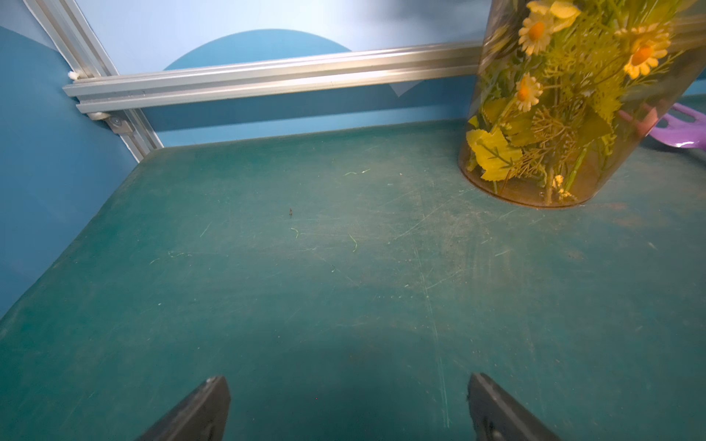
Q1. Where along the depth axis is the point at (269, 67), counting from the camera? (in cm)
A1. 30.4 centimeters.

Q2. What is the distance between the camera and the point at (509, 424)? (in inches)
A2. 2.7 inches.

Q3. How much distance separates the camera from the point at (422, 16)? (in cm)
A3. 31.0 centimeters.

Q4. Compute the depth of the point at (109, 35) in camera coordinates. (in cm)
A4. 30.7 centimeters.

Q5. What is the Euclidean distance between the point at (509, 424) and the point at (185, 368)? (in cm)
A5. 19.2 centimeters.

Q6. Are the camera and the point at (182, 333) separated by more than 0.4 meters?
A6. No.

